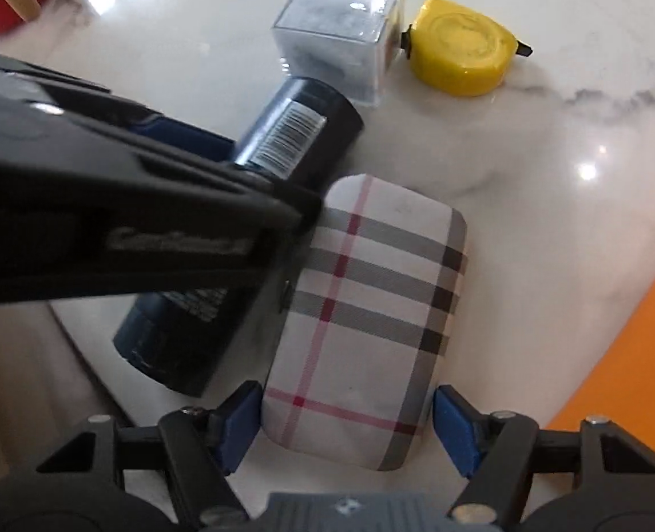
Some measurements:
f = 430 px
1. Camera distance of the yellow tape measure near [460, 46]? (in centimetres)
I'd say 16.7 cm.
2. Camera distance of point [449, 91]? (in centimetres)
I'd say 18.0 cm.
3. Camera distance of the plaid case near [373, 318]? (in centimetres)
I'd say 12.5 cm.
